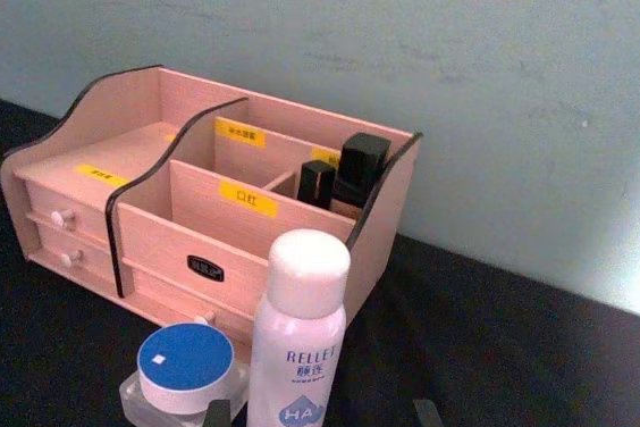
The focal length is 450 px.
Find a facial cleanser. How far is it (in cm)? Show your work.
Location: (297, 353)
Edges: (253, 342), (337, 360)
Size in pixels = √((337 - 253)² + (360 - 342)²) = 86 px
True size ≈ 4.1 cm
Distance = focal length · true size / size in pixels = 450 · 4.1 / 86 = 21.5 cm
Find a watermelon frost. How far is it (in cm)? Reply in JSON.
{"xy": [186, 376], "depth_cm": 24.2}
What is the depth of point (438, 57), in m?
0.413
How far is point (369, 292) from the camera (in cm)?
39.9
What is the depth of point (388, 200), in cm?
33.4
